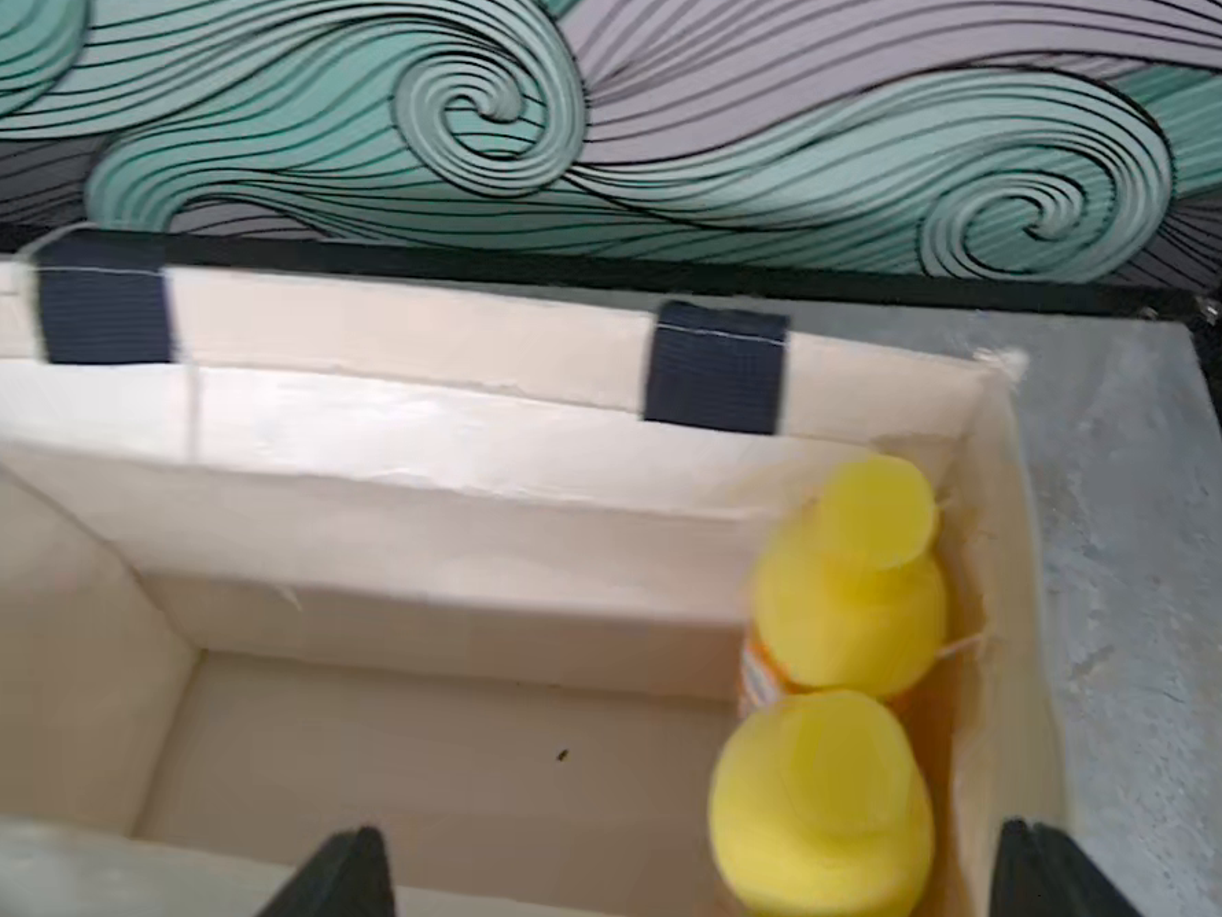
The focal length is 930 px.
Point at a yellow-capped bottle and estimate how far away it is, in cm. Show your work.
Position in the image: (817, 784)
Edges: (717, 865), (925, 786)
Apparent size = sqrt((925 - 717)^2 + (865 - 786)^2) = 222 px
Actual size: about 4.9 cm
Depth = focal length * actual size / apparent size = 930 * 4.9 / 222 = 20.5 cm
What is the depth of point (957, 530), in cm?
23.3
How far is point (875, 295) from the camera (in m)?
0.604
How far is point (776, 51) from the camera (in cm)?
50.1
